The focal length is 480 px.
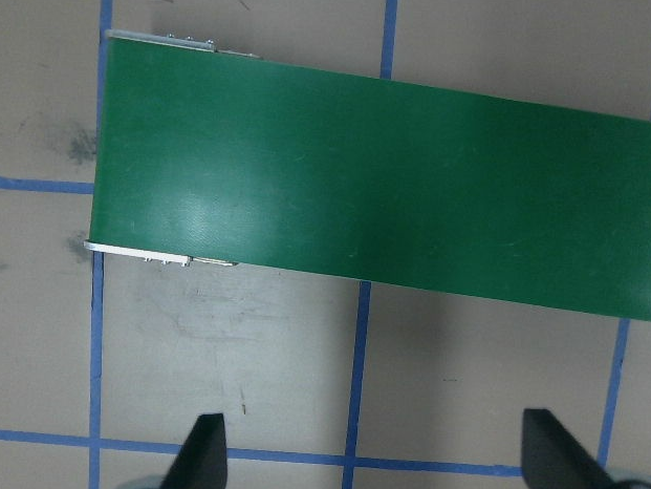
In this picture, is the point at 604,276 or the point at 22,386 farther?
the point at 22,386

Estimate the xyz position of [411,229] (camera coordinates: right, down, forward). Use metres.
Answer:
(0.065, -0.012, 0.368)

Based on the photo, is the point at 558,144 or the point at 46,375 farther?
the point at 46,375

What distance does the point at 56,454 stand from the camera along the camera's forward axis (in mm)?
459

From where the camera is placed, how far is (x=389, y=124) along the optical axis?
1.188 ft

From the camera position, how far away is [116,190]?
366 millimetres

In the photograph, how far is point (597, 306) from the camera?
381 mm

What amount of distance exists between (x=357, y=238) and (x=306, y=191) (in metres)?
0.05

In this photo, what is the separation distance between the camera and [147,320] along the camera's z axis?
0.45 metres

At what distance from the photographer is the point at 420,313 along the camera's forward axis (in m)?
0.44

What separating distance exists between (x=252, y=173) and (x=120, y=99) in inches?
4.33

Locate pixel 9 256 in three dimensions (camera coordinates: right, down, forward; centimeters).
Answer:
(-28.4, 1.1, 44.0)

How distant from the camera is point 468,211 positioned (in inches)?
14.51

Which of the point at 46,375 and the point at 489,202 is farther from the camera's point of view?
the point at 46,375

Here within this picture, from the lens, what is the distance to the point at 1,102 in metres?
0.43

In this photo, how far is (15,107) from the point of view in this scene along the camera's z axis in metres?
0.43

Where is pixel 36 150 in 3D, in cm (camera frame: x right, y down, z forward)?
(-25.5, -8.3, 43.0)

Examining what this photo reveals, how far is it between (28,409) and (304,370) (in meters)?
0.26

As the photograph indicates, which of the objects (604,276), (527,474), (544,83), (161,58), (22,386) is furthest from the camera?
(22,386)

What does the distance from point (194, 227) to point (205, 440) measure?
25.7cm

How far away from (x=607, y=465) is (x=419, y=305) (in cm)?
24.3

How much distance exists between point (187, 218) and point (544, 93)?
324mm

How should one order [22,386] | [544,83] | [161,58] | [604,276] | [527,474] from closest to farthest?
1. [527,474]
2. [161,58]
3. [604,276]
4. [544,83]
5. [22,386]
